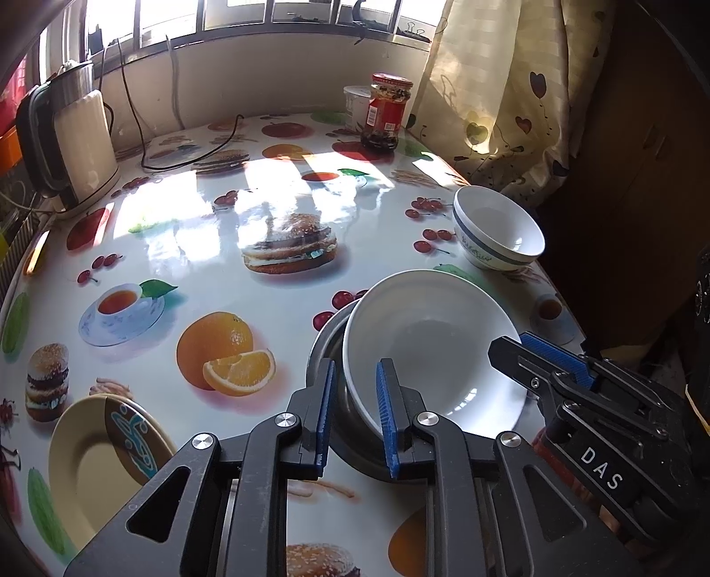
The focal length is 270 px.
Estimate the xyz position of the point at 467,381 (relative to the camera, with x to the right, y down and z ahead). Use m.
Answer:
(0.072, 0.053, 0.154)

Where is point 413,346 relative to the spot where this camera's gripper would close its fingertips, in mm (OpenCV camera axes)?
(36, -6, 28)

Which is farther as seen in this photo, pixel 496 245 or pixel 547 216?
pixel 547 216

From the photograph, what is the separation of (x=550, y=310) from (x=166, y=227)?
1.501 feet

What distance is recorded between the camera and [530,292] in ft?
0.91

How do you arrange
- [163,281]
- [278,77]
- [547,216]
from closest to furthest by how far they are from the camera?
[163,281] < [278,77] < [547,216]

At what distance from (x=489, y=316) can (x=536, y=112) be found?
617 mm

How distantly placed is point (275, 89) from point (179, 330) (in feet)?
1.78

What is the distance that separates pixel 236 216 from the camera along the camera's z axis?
0.893 ft

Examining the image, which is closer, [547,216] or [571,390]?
[571,390]

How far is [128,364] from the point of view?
0.531 feet

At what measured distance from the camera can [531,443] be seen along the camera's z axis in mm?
173

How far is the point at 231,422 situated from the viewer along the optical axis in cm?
15.9

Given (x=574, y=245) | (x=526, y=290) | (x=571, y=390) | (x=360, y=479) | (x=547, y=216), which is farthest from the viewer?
(x=547, y=216)

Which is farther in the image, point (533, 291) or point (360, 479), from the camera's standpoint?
point (533, 291)

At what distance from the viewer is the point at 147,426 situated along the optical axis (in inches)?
4.46

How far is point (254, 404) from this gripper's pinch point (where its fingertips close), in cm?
8.8

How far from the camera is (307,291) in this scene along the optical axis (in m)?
0.23

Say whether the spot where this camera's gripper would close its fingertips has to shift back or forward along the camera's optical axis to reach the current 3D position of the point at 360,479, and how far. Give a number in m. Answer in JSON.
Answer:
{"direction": "forward", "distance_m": 0.021}

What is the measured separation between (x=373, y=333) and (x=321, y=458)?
86mm

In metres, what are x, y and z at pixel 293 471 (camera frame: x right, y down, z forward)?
(-0.017, 0.048, 0.063)

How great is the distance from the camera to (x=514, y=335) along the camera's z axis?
0.480 ft

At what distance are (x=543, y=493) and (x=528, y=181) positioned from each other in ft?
2.14

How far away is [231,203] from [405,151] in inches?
12.63

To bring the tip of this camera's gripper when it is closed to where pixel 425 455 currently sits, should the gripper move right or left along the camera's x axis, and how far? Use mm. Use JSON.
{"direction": "right", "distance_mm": 20}

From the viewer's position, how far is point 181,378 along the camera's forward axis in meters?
0.17

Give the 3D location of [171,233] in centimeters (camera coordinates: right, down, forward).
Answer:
(-20.0, -7.0, 24.6)
